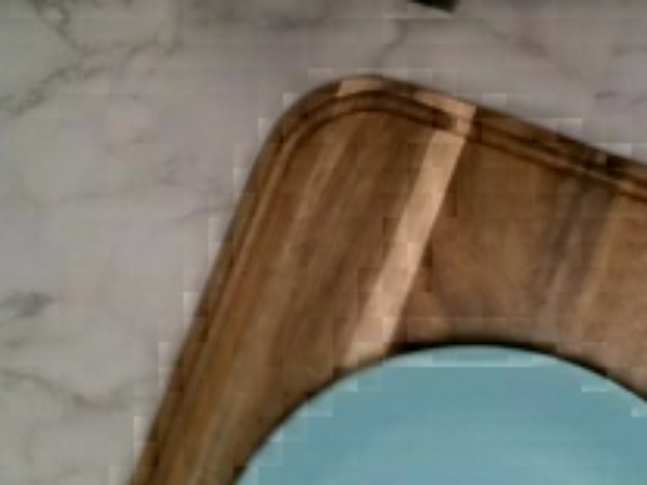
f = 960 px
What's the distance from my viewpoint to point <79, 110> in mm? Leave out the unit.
503
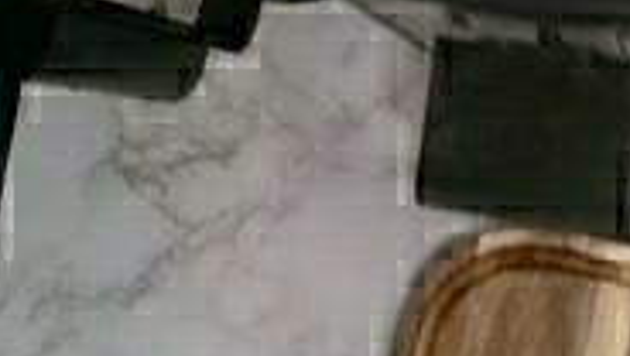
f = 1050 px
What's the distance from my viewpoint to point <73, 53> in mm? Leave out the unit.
328
